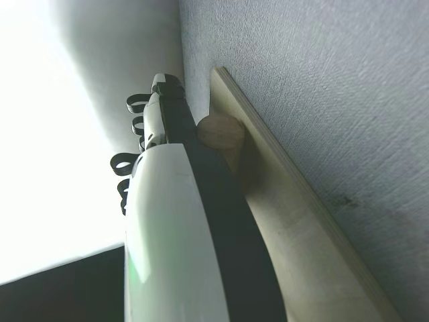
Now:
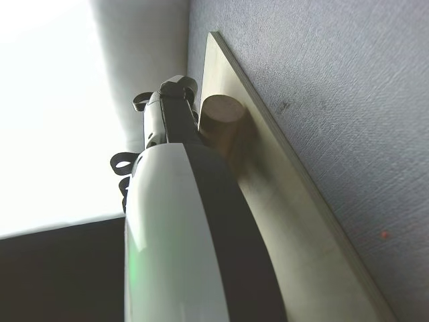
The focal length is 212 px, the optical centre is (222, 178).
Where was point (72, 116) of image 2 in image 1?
[65, 160]
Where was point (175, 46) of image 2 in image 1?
[168, 72]
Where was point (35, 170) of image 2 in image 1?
[37, 216]
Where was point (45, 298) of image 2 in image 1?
out of view
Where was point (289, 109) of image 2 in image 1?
[353, 210]
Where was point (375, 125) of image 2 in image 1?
out of view
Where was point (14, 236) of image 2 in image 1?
[28, 275]
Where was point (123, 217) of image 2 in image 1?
hidden
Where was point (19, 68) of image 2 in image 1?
out of view
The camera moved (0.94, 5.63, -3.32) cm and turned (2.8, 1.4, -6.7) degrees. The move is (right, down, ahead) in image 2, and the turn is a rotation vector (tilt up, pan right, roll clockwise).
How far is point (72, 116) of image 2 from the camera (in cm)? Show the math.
Same point in image 1: (65, 160)
Lens distortion: too large to triangulate
Depth ~ 30.3 cm
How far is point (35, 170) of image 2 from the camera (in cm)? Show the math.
Same point in image 1: (37, 216)
Lens distortion: too large to triangulate
Depth ~ 36.3 cm
